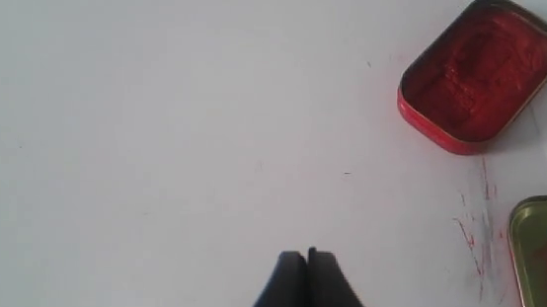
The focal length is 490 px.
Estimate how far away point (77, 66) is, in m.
0.405
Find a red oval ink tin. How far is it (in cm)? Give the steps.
Pixel: (480, 73)
Edges: (439, 37), (521, 111)
Apparent size = √((521 - 439)² + (111 - 37)²) = 110 px
True size ≈ 8.5 cm
Distance from the camera = focal length · true size / apparent size = 490 · 8.5 / 110 = 37.9 cm
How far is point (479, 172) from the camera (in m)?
0.354
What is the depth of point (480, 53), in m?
0.387
